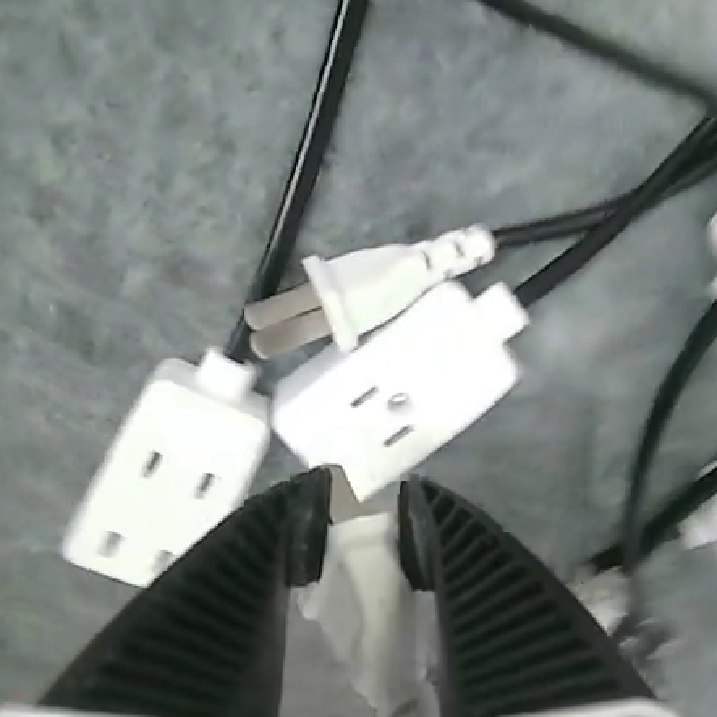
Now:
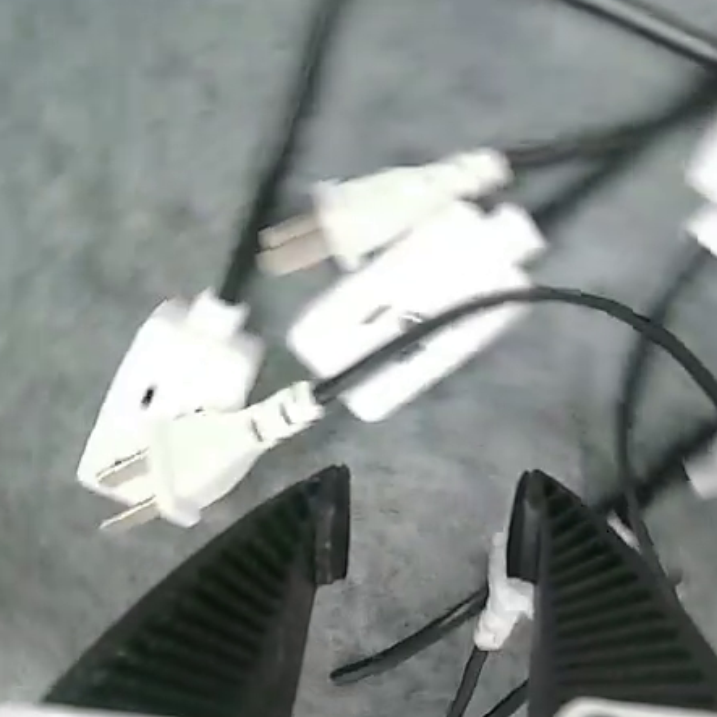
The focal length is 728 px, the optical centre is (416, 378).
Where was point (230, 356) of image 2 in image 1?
[241, 419]
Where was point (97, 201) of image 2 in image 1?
[91, 251]
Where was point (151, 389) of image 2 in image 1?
[156, 453]
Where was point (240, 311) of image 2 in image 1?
[250, 371]
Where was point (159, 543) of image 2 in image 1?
hidden
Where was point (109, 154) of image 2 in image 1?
[107, 202]
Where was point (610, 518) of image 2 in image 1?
[611, 570]
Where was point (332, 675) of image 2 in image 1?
out of view
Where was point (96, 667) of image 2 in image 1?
on the gripper
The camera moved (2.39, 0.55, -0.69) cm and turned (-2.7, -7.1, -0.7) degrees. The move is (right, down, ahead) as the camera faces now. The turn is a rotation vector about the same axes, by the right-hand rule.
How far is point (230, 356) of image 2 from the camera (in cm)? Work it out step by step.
Same point in image 1: (241, 419)
Lens distortion: small
Corrected for the turn = (241, 419) rotated by (2.7, 7.1, 0.7) degrees = (334, 383)
Shift in x = 334 - 230 = 104 px
Pixels from centre = 334 - 416 = -82 px
Depth = (focal length * move right - pixels from centre * move ahead) / shift = (728 * 2.39 - (-82) * (-0.69)) / 104 = (1739.92 - 56.58) / 104 = 1683.34 / 104 = 16.2 cm
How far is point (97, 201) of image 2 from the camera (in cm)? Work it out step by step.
Same point in image 1: (91, 251)
Lens distortion: small
Corrected for the turn = (91, 251) rotated by (2.7, 7.1, 0.7) degrees = (193, 219)
Shift in x = 193 - 97 = 96 px
Pixels from centre = 193 - 416 = -223 px
Depth = (focal length * move right - pixels from centre * move ahead) / shift = (728 * 2.39 - (-223) * (-0.69)) / 96 = (1739.92 - 153.87) / 96 = 1586.05 / 96 = 16.5 cm
